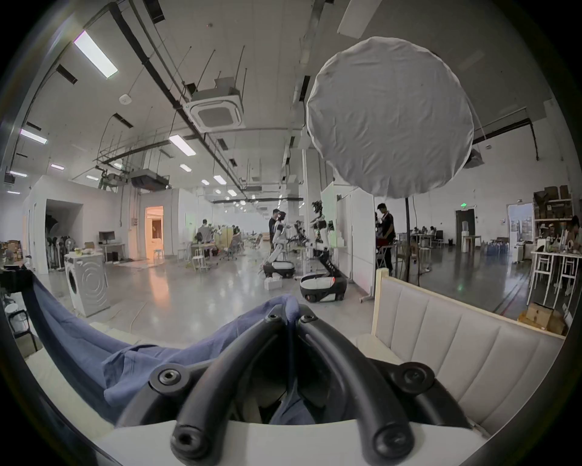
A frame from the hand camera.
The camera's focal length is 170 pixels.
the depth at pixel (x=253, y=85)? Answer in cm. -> 360.1cm
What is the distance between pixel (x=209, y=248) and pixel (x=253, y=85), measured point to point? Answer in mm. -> 5329mm
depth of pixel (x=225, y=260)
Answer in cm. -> 612.0cm
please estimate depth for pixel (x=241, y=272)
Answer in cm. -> 453.5cm
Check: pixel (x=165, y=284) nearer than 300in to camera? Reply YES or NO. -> YES
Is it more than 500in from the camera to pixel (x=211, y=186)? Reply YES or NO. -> NO
